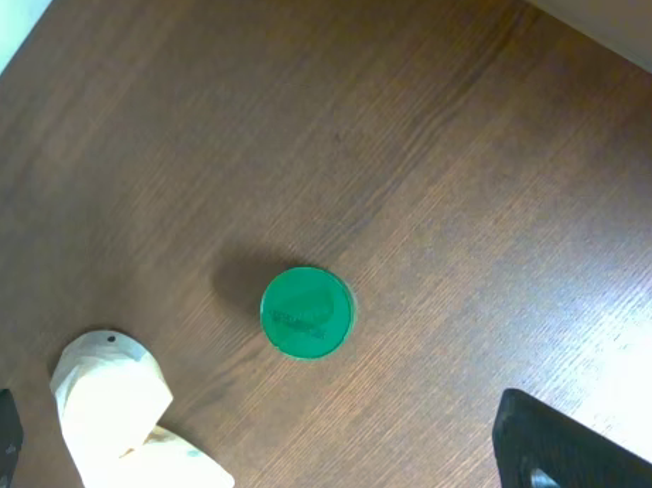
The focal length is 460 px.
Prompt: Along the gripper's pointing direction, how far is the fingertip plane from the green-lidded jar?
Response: 20.8 centimetres

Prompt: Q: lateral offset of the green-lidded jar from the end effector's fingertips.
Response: right: 3.2 centimetres

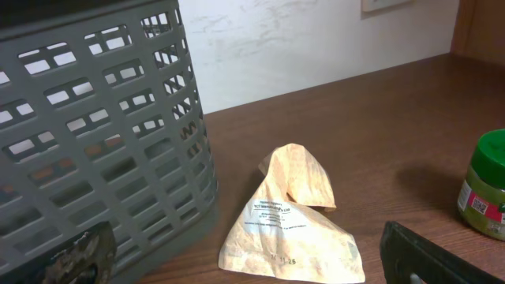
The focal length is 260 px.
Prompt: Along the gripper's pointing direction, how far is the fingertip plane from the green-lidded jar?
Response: 11.6 centimetres

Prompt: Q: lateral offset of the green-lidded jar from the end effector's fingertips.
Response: right: 20.8 centimetres

